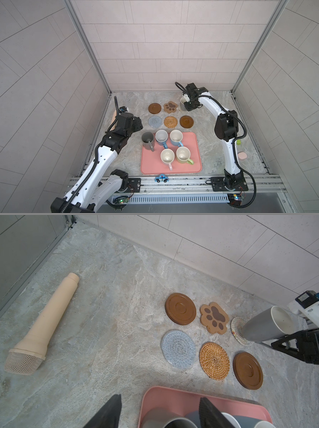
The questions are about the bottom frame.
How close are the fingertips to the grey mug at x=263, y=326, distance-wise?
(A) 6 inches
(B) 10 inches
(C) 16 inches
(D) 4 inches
(C)
